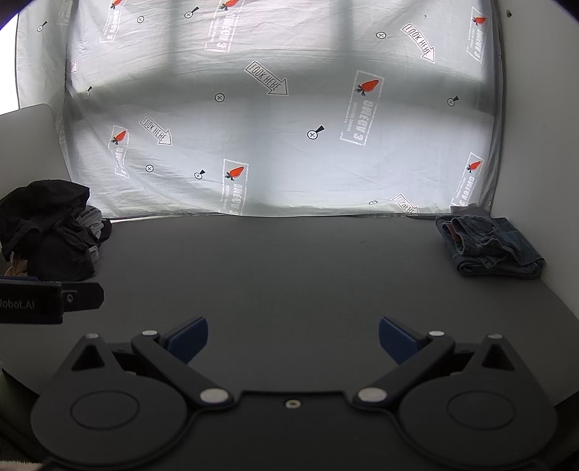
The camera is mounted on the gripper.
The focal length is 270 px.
Q1. Determine whether the spot at pixel (424, 71) is located at a distance greater than 100 centimetres from the camera. Reply YES or NO.
A1. NO

Q2. Tell me: the spot at pixel (321, 283) or the spot at pixel (281, 189), which is nearer the camera?
A2. spot at pixel (321, 283)

Q3. Find the depth of the spot at pixel (500, 163). [centimetres] Just the number.
A3. 72.2

Q4. Taking depth into account, what's the distance between the spot at pixel (352, 73) and the spot at pixel (500, 163)? [centimetres] Just the number.
A4. 62.1

Q5. Can you tell how far the spot at pixel (392, 381) is from the camera? [centimetres] Just the number.
A5. 6.1

Q6. Estimate the distance from the camera to the spot at pixel (352, 73). [centimetres] Just the number.
A6. 63.4

